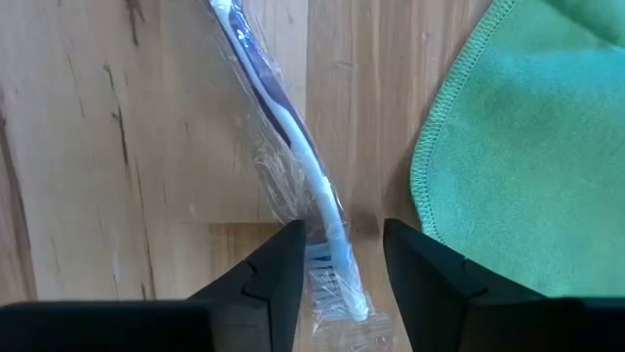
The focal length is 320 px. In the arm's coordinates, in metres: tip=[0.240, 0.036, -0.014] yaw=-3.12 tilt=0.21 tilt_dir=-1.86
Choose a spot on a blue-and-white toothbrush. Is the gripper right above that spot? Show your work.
Blue-and-white toothbrush: at (339, 298)
Where the gripper would land: (349, 229)
Gap right in the picture ≈ -0.004 m
Gap up in the picture ≈ -0.021 m
Picture right, in the arm's axes = (cos(yaw), sin(yaw)) = (cos(-3.12), sin(-3.12)) = (-1.000, -0.022)
Picture up, in the arm's axes = (-sin(yaw), cos(yaw)) = (0.022, -1.000)
Move = gap right * picture right + gap up * picture up = -0.004 * (-1.000, -0.022) + (-0.021) * (0.022, -1.000) = (0.004, 0.021) m
New position = tip + move = (0.240, 0.036) + (0.004, 0.021) = (0.244, 0.057) m
Length of the move = sqrt(0.004^2 + 0.021^2) = 0.021 m
Lined up (within 0.02 m)? 0.021 >= 0.02, so no
